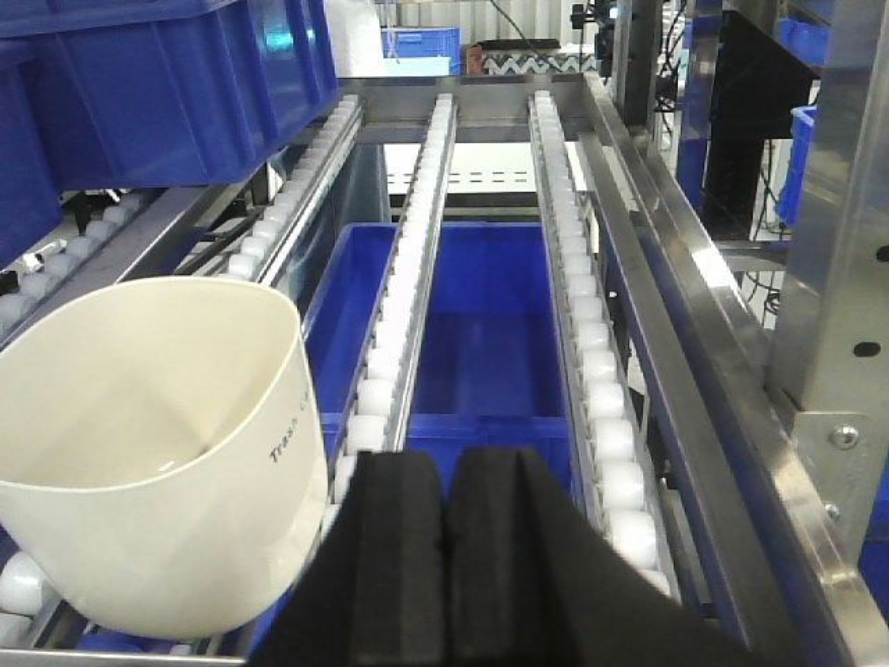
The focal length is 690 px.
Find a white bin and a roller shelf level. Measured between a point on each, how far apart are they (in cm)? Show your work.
White bin: pixel (153, 443), depth ~ 39.3 cm
Roller shelf level: pixel (584, 349), depth ~ 46.6 cm
Gap across the image ~ 26.4 cm
Depth gap = 46.6 - 39.3 = 7.3 cm
Straight-line distance = sqrt(gap across the image**2 + depth gap**2) = sqrt(26.4**2 + 7.3**2) = 27.4 cm
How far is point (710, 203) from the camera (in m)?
1.043
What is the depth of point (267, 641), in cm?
7.2
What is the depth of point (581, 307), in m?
0.494
